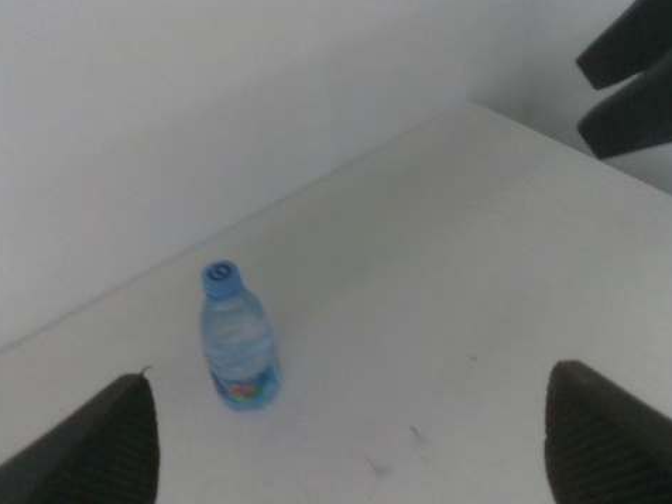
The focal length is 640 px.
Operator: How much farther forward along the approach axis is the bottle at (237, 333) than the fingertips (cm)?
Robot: 37.6
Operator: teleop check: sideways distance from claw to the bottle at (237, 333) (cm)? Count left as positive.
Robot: +8.2
